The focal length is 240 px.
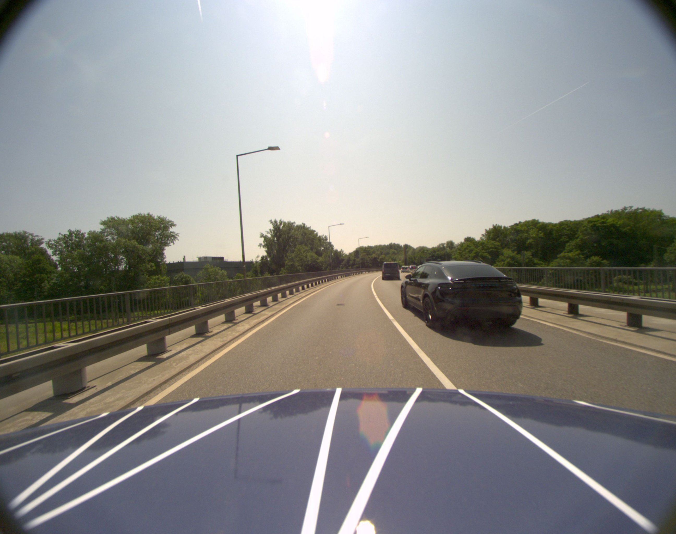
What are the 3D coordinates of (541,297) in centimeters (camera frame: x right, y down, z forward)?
(328, 45, 386)

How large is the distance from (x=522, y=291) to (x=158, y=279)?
310 feet

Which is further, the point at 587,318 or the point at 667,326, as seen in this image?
the point at 587,318

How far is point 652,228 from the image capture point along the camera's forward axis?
7492 cm

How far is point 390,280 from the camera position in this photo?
27.2 metres

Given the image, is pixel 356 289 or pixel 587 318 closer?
pixel 587 318

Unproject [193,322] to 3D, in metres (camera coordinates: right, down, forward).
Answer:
(-2.93, 1.06, 4.77)

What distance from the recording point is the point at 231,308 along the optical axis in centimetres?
639

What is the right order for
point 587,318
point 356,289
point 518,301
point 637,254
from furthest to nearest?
point 637,254 → point 356,289 → point 587,318 → point 518,301

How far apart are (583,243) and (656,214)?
74.2 ft

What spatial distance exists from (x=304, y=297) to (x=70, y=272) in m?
108

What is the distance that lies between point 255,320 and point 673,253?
10529cm

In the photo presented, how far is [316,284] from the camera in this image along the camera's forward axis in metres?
19.9

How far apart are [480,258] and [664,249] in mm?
42875

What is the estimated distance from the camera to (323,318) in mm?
7924

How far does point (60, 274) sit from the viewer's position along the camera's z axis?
79131 mm

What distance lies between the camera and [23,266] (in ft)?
259

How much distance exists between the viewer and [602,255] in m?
72.4

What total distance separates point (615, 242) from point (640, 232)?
67.4 ft

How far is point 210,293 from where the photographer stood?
1050 centimetres

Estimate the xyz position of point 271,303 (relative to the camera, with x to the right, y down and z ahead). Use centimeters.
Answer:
(-314, 155, 1097)

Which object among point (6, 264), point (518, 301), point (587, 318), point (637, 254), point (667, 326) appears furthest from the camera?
point (6, 264)
